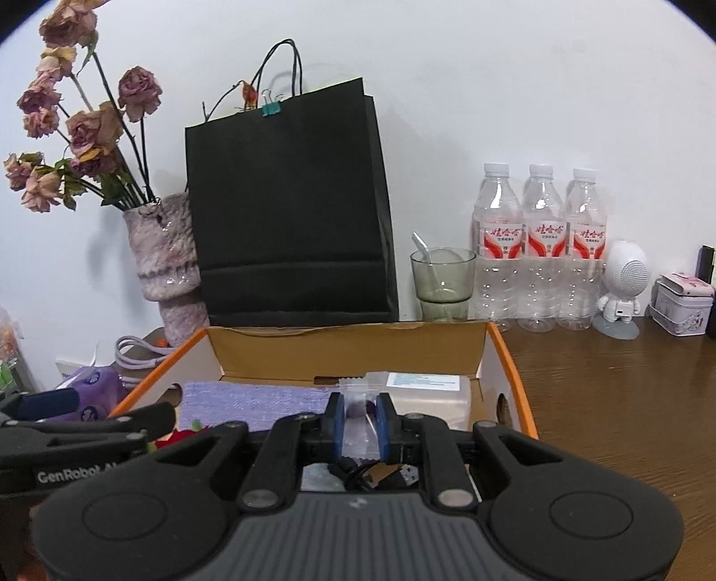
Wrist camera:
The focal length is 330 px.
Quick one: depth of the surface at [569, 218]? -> about 34.9cm
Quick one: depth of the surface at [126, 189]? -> about 36.2cm
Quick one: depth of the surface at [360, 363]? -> about 35.0cm
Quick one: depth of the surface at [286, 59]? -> about 35.7cm
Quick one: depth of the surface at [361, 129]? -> about 29.1cm
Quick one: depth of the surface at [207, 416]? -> about 21.7cm
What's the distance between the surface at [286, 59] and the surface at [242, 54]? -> about 7.8cm
